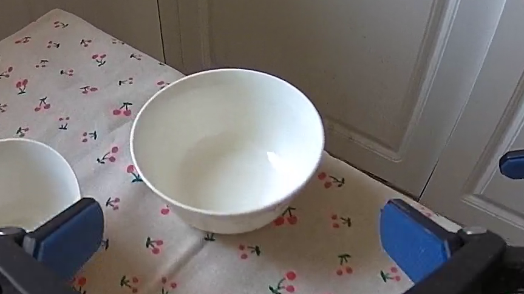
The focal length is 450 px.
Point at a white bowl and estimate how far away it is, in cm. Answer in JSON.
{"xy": [225, 145], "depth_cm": 31.3}
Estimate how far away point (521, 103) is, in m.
0.555
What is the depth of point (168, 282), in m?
0.242
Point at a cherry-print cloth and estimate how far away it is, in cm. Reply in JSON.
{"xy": [64, 85], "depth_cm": 36.2}
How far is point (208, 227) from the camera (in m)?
0.239
